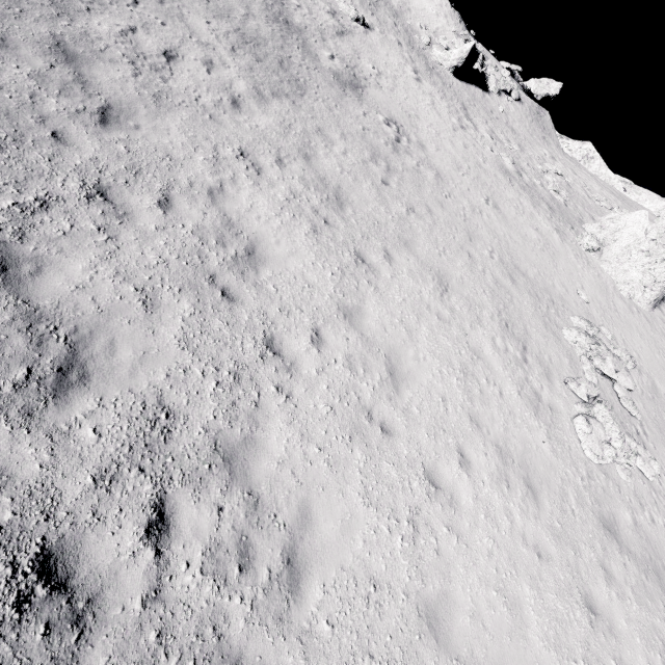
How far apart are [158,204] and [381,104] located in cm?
1414

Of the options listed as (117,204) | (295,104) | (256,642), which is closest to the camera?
(256,642)

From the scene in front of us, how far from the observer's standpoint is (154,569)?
3.99 meters

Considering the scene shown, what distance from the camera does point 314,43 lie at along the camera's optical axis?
15969 mm

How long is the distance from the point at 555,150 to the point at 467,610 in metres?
39.4

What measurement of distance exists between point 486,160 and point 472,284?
501 inches

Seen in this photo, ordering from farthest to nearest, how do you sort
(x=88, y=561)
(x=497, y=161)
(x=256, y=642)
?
(x=497, y=161), (x=256, y=642), (x=88, y=561)

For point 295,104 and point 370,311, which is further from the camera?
point 295,104

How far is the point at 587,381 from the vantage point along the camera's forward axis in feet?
34.6

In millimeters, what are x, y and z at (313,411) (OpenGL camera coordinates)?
(-359, -1486, -6215)

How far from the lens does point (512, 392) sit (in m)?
9.30

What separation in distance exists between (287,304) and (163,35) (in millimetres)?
9261

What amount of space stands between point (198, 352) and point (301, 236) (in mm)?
4309

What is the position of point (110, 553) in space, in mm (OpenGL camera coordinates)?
(-2571, -2559, -3854)

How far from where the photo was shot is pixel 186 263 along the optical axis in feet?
20.9

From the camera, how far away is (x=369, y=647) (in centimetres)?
476

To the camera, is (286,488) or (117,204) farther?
(117,204)

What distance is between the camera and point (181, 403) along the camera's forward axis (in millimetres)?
5082

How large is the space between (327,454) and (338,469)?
31 centimetres

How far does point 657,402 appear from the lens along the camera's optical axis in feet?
41.2

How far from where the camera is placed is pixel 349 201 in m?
10.5

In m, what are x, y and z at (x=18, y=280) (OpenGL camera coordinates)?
(-4.42, 0.74, -4.67)

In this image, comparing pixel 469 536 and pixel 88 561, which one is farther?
pixel 469 536
